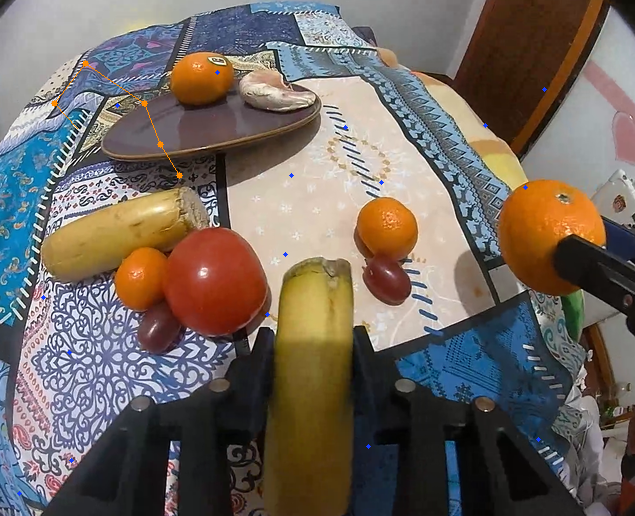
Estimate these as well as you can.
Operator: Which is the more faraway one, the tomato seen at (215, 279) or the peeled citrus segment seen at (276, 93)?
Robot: the peeled citrus segment
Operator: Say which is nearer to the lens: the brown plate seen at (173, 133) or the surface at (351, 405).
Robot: the surface at (351, 405)
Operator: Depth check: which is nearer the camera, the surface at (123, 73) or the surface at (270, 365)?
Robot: the surface at (270, 365)
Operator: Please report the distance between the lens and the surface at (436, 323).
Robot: about 145 millimeters
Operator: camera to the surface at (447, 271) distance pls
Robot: about 166 millimeters
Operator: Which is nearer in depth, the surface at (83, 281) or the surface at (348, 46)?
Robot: the surface at (83, 281)
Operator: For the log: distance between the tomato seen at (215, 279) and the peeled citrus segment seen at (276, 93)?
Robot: about 182 millimeters
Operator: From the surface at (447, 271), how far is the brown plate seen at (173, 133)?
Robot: about 244 millimeters
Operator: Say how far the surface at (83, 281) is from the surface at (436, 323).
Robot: about 225 millimeters
